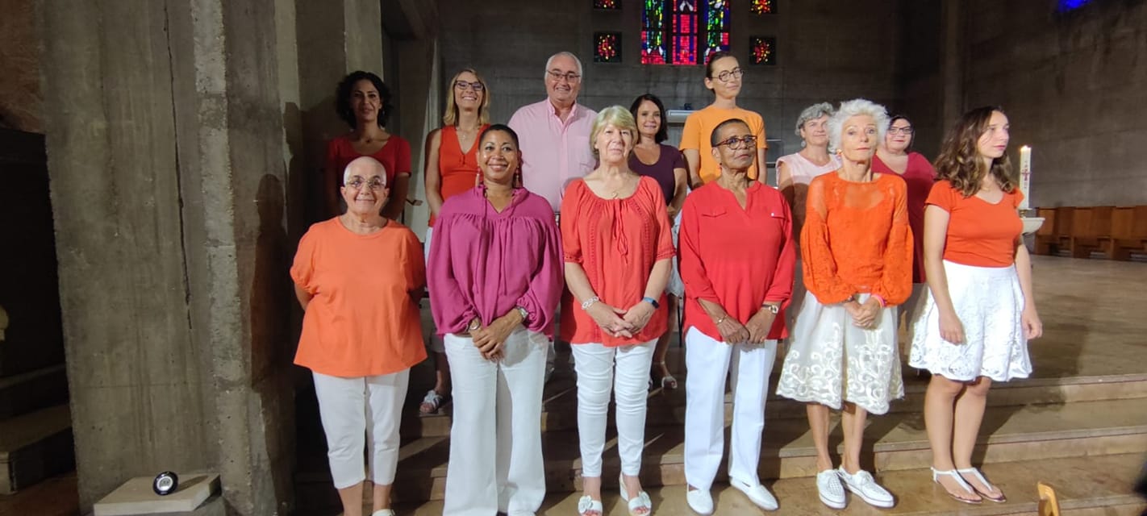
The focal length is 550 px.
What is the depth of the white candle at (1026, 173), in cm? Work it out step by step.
Edges: (1025, 145), (1025, 209)
True size ≈ 37.1 cm
Apparent size = 209 - 145 = 64 px
Depth = focal length * true size / apparent size = 550 * 37.1 / 64 = 318.8 cm
